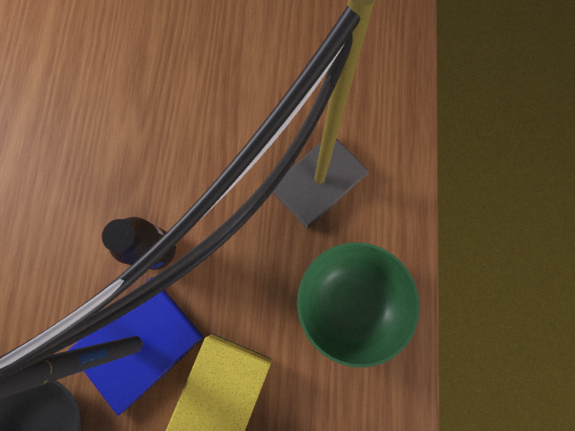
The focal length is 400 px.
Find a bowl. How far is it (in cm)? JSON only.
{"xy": [358, 304], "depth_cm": 43.6}
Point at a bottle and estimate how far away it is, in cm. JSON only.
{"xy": [134, 241], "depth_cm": 35.7}
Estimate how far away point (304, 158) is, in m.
0.460
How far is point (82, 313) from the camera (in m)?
0.231
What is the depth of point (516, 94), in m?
1.372
